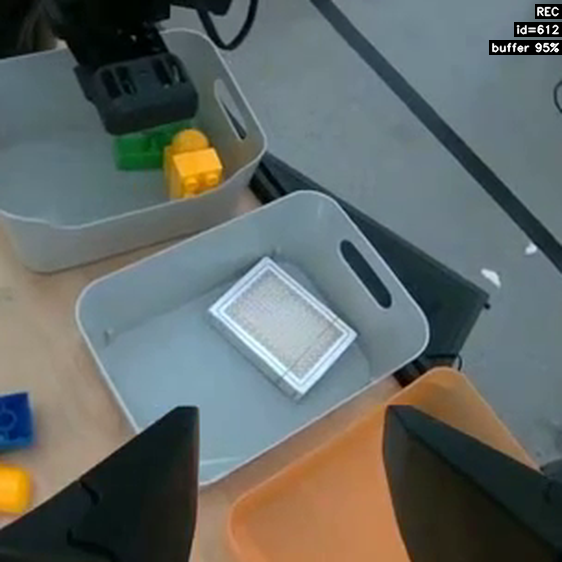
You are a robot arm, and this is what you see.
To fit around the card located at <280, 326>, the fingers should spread 91 millimeters.
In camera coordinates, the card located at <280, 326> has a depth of 429 millimeters.
